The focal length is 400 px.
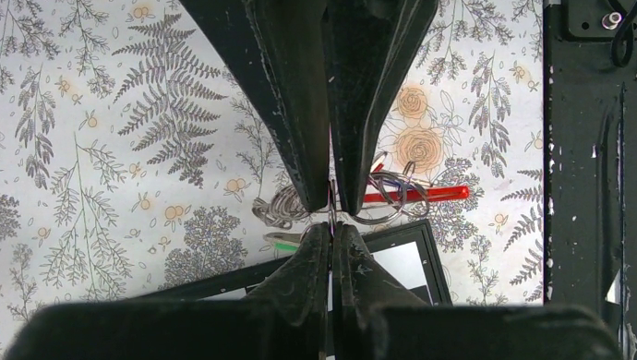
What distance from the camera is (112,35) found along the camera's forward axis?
1.204 ft

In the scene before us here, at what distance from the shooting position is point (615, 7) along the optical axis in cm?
31.7

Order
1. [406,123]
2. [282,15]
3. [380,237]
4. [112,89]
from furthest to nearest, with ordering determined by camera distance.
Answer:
[112,89], [406,123], [380,237], [282,15]

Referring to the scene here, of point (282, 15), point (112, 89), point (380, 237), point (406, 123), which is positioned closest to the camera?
point (282, 15)

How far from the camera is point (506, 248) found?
0.330 meters

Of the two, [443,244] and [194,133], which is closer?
[443,244]

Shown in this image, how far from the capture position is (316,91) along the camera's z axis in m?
0.124

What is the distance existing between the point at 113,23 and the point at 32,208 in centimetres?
18.1

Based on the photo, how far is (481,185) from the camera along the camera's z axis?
334mm

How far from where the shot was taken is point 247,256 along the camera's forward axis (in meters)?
0.349

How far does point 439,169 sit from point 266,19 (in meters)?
0.276

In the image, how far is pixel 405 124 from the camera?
0.342 m

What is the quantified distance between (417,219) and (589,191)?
5.90 inches

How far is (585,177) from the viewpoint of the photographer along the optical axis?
0.326m

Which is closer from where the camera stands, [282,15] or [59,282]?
[282,15]

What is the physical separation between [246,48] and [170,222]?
294 mm

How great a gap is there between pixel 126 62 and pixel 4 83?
4.51 inches

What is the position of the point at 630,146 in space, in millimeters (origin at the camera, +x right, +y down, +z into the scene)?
(267, -29, 321)

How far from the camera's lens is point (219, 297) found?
12.95 inches

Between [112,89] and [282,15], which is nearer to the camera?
[282,15]

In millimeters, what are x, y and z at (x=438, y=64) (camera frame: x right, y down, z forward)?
(105, -101, 341)

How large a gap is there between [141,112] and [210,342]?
0.370 m

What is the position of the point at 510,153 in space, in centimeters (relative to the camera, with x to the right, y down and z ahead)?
(16.6, -2.3, 33.3)
